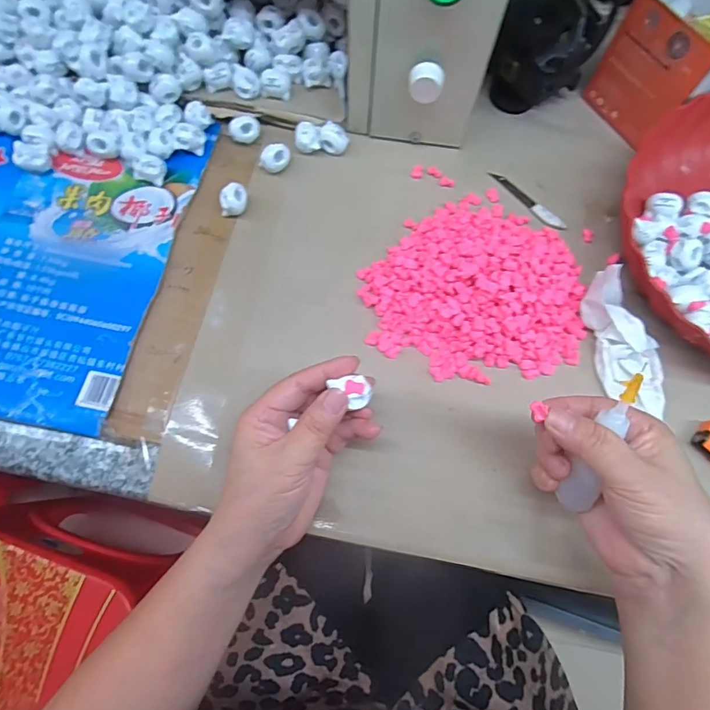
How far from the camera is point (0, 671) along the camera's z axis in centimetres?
49.8

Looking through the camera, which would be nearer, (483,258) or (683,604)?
(683,604)

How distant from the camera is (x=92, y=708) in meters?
0.256

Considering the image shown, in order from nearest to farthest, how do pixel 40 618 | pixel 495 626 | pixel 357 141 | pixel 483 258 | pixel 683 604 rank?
pixel 683 604 → pixel 483 258 → pixel 495 626 → pixel 357 141 → pixel 40 618

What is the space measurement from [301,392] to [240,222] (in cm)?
18.1

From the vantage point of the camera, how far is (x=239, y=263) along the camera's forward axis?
0.377 meters

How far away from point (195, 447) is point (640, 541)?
0.911ft

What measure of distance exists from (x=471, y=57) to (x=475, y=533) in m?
0.348

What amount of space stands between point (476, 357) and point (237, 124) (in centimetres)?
28.7

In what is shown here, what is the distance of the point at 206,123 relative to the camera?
39.7 centimetres

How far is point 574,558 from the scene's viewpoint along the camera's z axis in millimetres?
297

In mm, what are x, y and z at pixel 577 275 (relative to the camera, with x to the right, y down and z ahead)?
(182, -65, 370)

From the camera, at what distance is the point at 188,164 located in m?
0.402

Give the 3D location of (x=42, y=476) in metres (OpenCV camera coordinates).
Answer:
(-0.218, 0.085, 0.322)

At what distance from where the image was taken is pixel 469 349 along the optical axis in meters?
0.343

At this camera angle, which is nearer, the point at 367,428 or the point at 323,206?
the point at 367,428

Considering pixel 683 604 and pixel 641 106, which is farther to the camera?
pixel 641 106

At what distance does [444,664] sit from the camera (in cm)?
35.9

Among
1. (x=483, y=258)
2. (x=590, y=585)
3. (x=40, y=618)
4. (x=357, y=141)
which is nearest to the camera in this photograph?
(x=590, y=585)

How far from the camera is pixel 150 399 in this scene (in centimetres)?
33.6

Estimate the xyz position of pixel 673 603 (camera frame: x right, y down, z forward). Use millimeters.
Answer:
(166, 129, 232)

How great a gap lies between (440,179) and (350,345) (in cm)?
17.7

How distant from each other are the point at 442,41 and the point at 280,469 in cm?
32.0
